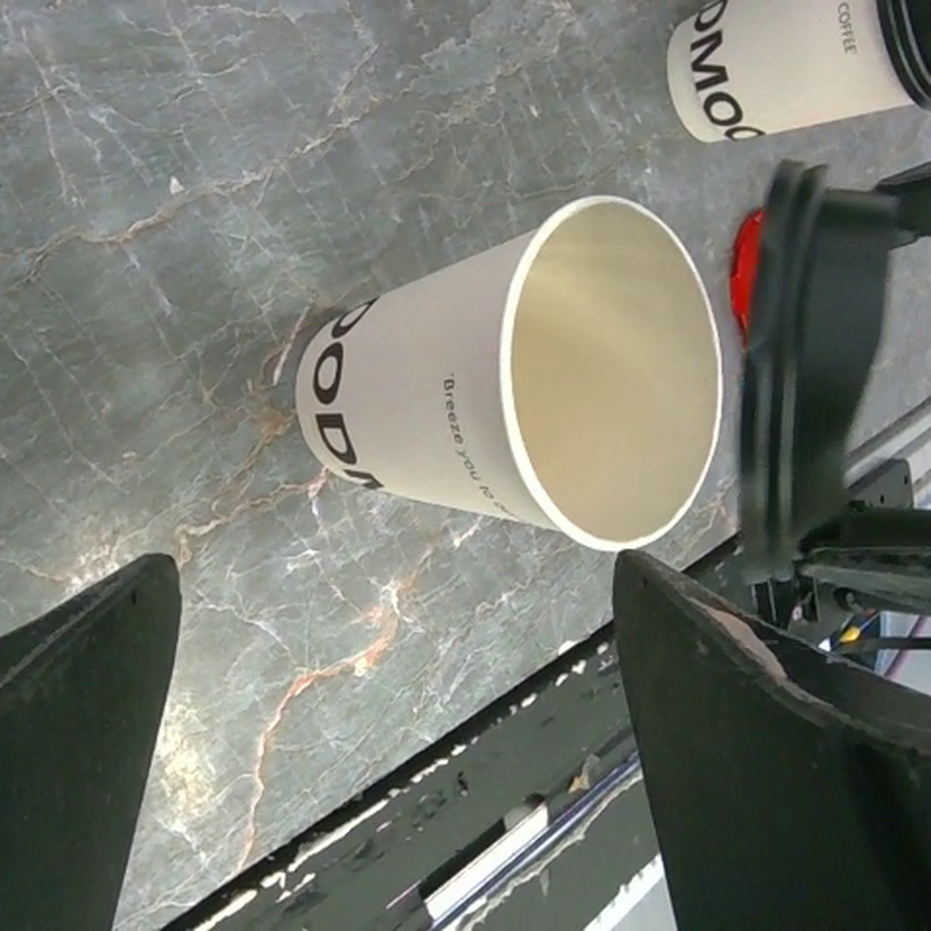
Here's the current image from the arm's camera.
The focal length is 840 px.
### sideways offset the cup at pixel x=780, y=66 vs gripper
Report lengths in mm. Number only. Positive means left.
-169

### how far in front of the tool tip is the cup at pixel x=780, y=66, along the approach
Report lengths in mm. Number only.
285

